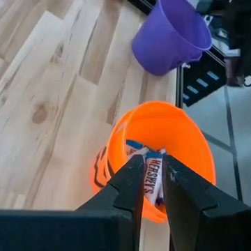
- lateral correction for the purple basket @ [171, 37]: right
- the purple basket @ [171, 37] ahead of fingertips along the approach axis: 351 mm
